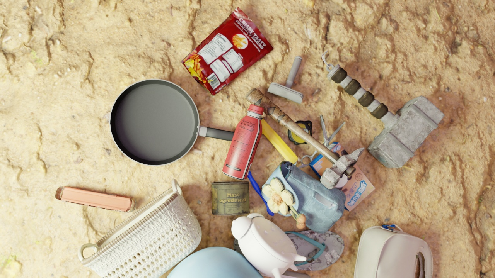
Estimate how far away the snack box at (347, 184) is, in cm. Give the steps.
Edge pixels: (319, 154), (360, 201)
Actual size parallel to the image plane ~ 15.2 cm
Size in the image = sqrt((360 - 319)**2 + (201 - 154)**2) = 62 px
Focal length ~ 350 px
Depth = focal length * actual size / size in the image = 350 * 15.2 / 62 = 85.8 cm
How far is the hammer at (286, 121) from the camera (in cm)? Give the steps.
Edge pixels: (246, 97), (357, 159)
Actual size parallel to the image plane ~ 30.1 cm
Size in the image = sqrt((357 - 246)**2 + (159 - 97)**2) = 127 px
Depth = focal length * actual size / size in the image = 350 * 30.1 / 127 = 83.0 cm
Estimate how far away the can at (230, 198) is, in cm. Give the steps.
Edge pixels: (211, 198), (249, 198)
Actual size parallel to the image plane ~ 8.8 cm
Size in the image = 249 - 211 = 38 px
Depth = focal length * actual size / size in the image = 350 * 8.8 / 38 = 81.1 cm
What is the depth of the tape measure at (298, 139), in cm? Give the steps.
Edge pixels: (287, 132), (311, 132)
Actual size parallel to the image plane ~ 6.1 cm
Size in the image = 311 - 287 = 24 px
Depth = focal length * actual size / size in the image = 350 * 6.1 / 24 = 89.0 cm
